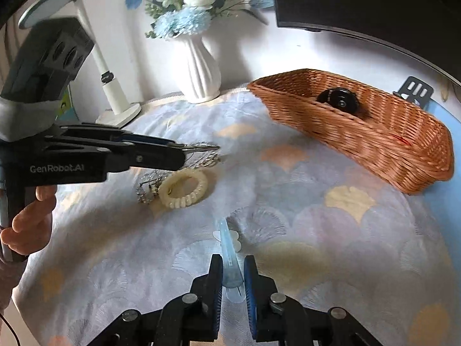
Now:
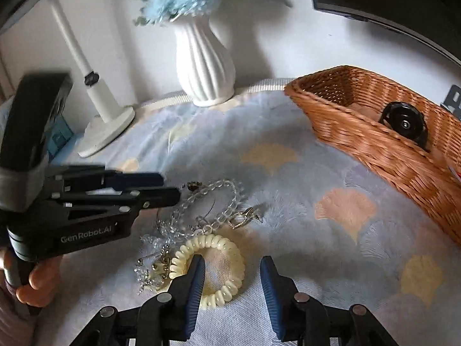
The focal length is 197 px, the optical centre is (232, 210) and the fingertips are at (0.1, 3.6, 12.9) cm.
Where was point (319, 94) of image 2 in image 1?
[276, 88]
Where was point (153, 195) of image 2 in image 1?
[148, 151]
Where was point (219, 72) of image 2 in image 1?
[207, 77]
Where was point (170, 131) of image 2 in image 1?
[169, 119]
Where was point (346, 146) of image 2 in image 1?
[291, 120]
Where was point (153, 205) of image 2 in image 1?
[146, 162]
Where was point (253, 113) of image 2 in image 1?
[231, 106]
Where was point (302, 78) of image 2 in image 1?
[265, 77]
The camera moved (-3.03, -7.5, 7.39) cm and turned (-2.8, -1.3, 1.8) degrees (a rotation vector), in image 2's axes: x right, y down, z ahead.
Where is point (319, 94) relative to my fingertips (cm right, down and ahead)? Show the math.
In image 1: (276, 88)
Lens distortion: too large to triangulate
Depth by eye: about 18.5 cm
Right of the camera: about 10.3 cm
Down from the camera: about -13.6 cm
From the fingertips = (right, down, depth) - fingertips = (10.3, -13.6, 18.5) - (0.1, 3.6, 12.9) = (10.2, -17.2, 5.6) cm
Is that point where the fingertips would close? no
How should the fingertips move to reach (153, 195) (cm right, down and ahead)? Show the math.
In image 1: (148, 151)
Lens distortion: too large to triangulate
Depth by eye: about 15.2 cm
Right of the camera: about -6.4 cm
Down from the camera: about -1.2 cm
From the fingertips = (right, down, depth) - fingertips = (-6.4, -1.2, 15.2) - (0.1, 3.6, 12.9) = (-6.5, -4.8, 2.3) cm
Is that point where the fingertips would close? no
